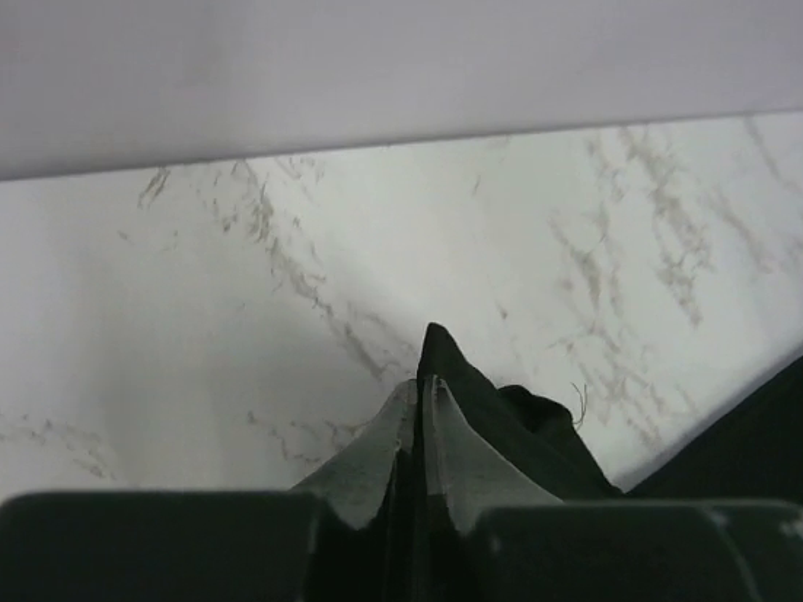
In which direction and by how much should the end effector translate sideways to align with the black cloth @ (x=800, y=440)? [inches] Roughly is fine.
10in to the right.
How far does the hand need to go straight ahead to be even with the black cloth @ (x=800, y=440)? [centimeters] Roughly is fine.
About 9cm.
